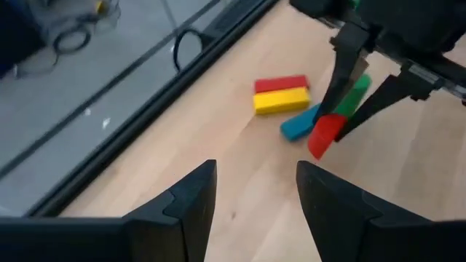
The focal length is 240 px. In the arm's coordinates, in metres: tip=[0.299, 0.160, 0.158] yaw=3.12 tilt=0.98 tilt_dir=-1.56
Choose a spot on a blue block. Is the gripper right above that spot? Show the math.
Blue block: at (296, 127)
Going straight down, the gripper lands at: (254, 244)
Offset right in the image ≈ 0.060 m
Offset up in the image ≈ 0.131 m
Image right, in the arm's axes = (cos(yaw), sin(yaw)) = (cos(3.12), sin(3.12)) = (-1.000, 0.022)
Image up, in the arm's axes = (-sin(yaw), cos(yaw)) = (-0.022, -1.000)
Move = offset right × image right + offset up × image up = 0.060 × (-1.000, 0.022) + 0.131 × (-0.022, -1.000) = (-0.063, -0.130) m
Goal = tip + move = (0.299, 0.160) + (-0.063, -0.130) = (0.236, 0.030) m
Length of the move = √((-0.063)² + (-0.130)²) = 0.144 m
Lined up (within 0.02 m)? 0.144 ≥ 0.02, so no
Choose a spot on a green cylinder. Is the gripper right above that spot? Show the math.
Green cylinder: at (346, 108)
Going straight down, the gripper lands at: (254, 244)
Offset right in the image ≈ 0.103 m
Offset up in the image ≈ 0.118 m
Image right, in the arm's axes = (cos(yaw), sin(yaw)) = (cos(3.12), sin(3.12)) = (-1.000, 0.022)
Image up, in the arm's axes = (-sin(yaw), cos(yaw)) = (-0.022, -1.000)
Move = offset right × image right + offset up × image up = 0.103 × (-1.000, 0.022) + 0.118 × (-0.022, -1.000) = (-0.106, -0.116) m
Goal = tip + move = (0.299, 0.160) + (-0.106, -0.116) = (0.193, 0.044) m
Length of the move = √((-0.106)² + (-0.116)²) = 0.157 m
Lined up (within 0.02 m)? 0.157 ≥ 0.02, so no
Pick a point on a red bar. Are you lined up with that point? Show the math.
Red bar: at (267, 84)
Going straight down, the gripper lands at: (254, 244)
Offset right in the image ≈ 0.030 m
Offset up in the image ≈ 0.205 m
Image right, in the arm's axes = (cos(yaw), sin(yaw)) = (cos(3.12), sin(3.12)) = (-1.000, 0.022)
Image up, in the arm's axes = (-sin(yaw), cos(yaw)) = (-0.022, -1.000)
Move = offset right × image right + offset up × image up = 0.030 × (-1.000, 0.022) + 0.205 × (-0.022, -1.000) = (-0.035, -0.204) m
Goal = tip + move = (0.299, 0.160) + (-0.035, -0.204) = (0.264, -0.044) m
Length of the move = √((-0.035)² + (-0.204)²) = 0.207 m
Lined up (within 0.02 m)? 0.207 ≥ 0.02, so no
